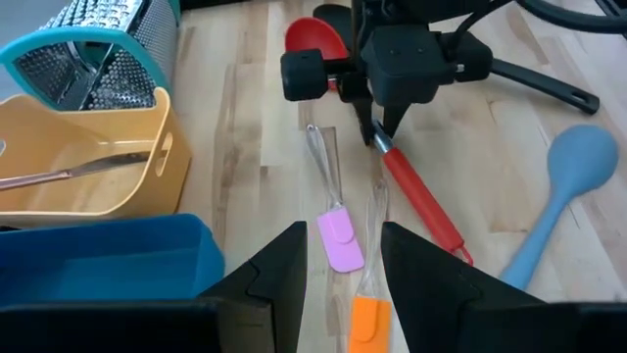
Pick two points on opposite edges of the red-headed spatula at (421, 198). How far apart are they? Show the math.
Actual span ≈ 14.1 cm
Edges: (375, 132), (457, 251)
Span in the image = √((457 − 375)² + (251 − 132)²) = 145 px
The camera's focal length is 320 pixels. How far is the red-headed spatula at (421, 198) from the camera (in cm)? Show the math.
Distance from the camera = focal length × actual span / span in the image = 320 × 14.1 / 145 = 31.1 cm
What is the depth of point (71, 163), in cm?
38.4
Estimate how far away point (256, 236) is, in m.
0.32
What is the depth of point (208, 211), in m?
0.34
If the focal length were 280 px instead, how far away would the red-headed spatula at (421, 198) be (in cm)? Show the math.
Distance from the camera = focal length × actual span / span in the image = 280 × 14.1 / 145 = 27.2 cm
